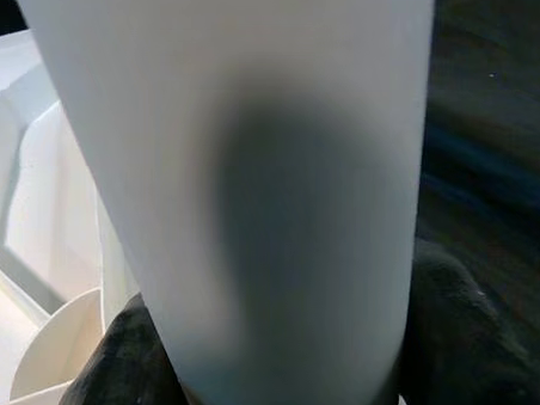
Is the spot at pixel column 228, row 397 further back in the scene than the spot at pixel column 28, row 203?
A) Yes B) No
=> B
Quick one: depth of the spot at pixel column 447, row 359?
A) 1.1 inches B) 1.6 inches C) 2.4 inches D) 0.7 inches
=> C
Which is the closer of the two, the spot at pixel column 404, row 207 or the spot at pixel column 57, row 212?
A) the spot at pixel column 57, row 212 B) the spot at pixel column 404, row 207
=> B
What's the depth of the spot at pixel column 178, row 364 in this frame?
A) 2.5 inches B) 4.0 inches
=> A
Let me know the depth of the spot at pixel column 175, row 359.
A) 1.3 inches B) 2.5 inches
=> B
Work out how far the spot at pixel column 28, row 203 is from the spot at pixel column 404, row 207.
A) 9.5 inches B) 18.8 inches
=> A
